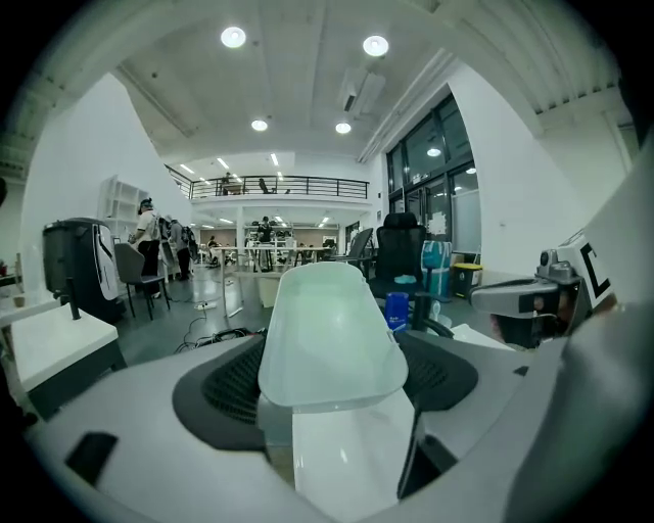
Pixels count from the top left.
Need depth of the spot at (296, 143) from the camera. 5.04 metres
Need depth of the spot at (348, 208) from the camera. 5.70 metres
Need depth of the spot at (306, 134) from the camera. 4.68 metres
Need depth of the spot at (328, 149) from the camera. 5.46 metres
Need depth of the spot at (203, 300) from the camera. 1.74 metres
